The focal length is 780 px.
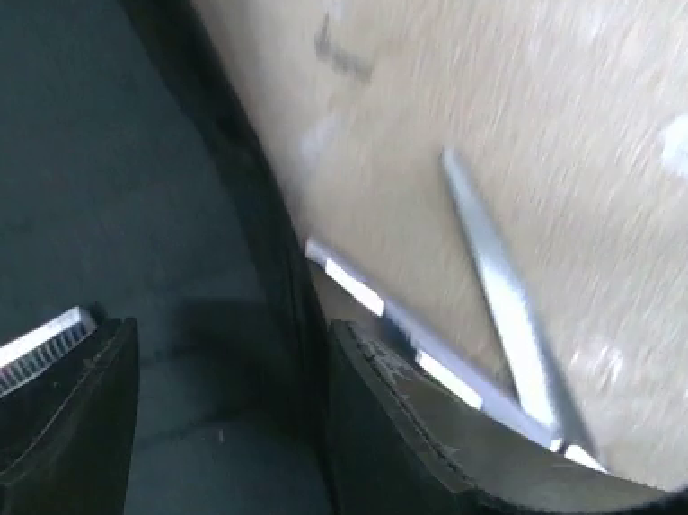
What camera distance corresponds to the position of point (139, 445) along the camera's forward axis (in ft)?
0.549

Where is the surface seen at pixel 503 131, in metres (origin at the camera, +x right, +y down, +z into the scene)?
(0.029, -0.024, 0.150)

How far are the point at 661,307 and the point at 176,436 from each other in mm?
100

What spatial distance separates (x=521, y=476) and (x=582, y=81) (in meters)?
0.090

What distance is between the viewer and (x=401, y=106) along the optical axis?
0.150m

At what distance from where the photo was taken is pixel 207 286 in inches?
6.20

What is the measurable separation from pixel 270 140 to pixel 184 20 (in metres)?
0.029

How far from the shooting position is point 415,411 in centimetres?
9.9

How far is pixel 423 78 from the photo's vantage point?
149mm

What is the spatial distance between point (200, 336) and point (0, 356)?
4.6 cm

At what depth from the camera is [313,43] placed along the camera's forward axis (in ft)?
0.488

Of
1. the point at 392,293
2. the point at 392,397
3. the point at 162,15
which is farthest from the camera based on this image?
the point at 392,293

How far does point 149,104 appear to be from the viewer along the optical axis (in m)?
0.146

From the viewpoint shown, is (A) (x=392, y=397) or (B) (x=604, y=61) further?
(B) (x=604, y=61)

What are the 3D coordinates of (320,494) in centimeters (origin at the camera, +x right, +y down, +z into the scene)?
(-0.6, 4.9, 16.7)

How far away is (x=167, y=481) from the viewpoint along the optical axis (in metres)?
0.169

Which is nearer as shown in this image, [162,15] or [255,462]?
[162,15]

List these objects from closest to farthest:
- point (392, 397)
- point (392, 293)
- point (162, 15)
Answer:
point (392, 397) → point (162, 15) → point (392, 293)

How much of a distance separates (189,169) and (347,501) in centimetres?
6.9

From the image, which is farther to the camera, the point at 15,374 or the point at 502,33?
the point at 15,374

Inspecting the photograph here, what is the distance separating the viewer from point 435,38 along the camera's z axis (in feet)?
0.481

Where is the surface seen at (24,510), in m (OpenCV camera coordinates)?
(-0.027, 0.021, 0.064)
